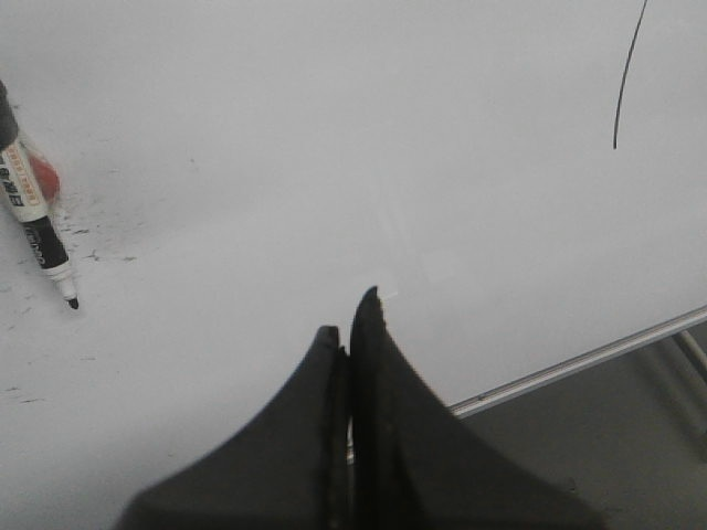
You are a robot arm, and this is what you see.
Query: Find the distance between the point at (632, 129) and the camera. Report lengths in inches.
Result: About 15.9 inches from the camera.
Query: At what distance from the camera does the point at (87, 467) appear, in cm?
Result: Looks like 37.6 centimeters.
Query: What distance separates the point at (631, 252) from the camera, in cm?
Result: Estimated at 45.4 centimeters.
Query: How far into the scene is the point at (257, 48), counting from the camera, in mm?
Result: The camera is 304 millimeters from the point at (257, 48).
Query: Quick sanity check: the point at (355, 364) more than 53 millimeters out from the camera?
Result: Yes.
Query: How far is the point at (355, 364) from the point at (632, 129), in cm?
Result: Approximately 37.3 centimeters.
